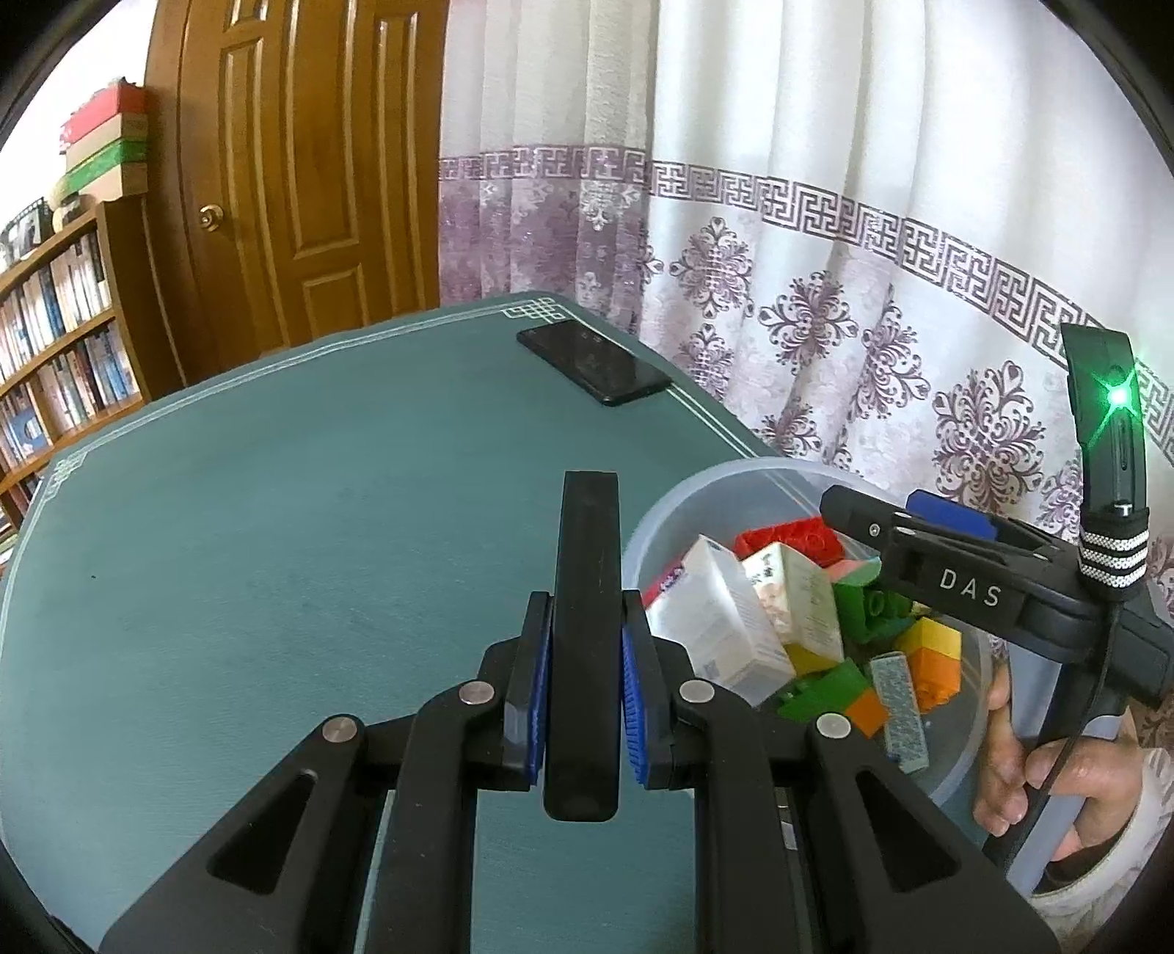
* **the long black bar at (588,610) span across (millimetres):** 16
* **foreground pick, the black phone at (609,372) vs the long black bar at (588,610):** long black bar
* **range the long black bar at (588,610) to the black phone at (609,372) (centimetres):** 32.6
